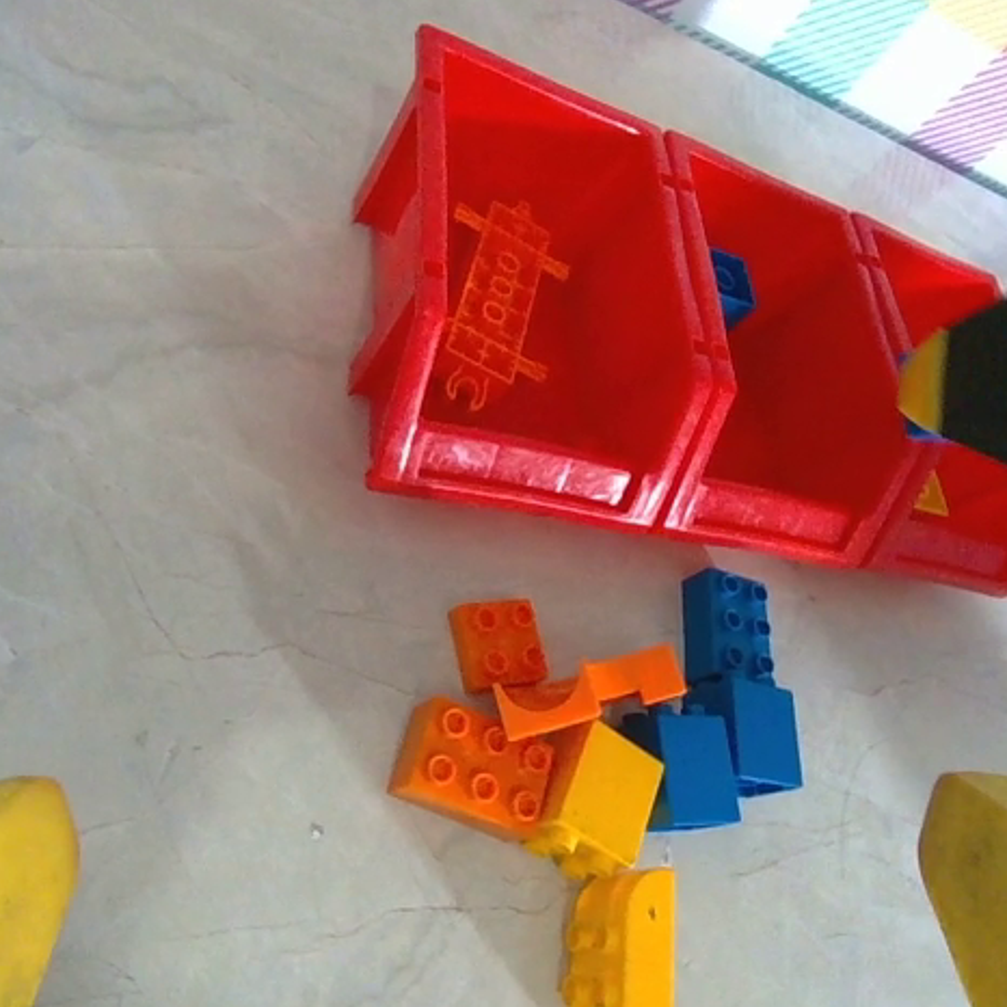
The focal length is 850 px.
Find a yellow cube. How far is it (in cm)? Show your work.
Location: (603, 781)
Edge pixels: (574, 875), (615, 732)
Size in the image = sqrt((615 - 574)^2 + (875 - 732)^2) = 149 px
Physical size ≈ 5.0 cm
Distance = focal length * physical size / size in the image = 850 * 5.0 / 149 = 28.5 cm
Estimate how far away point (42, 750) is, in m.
0.239
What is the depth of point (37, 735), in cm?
24.0
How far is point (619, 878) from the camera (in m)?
0.286
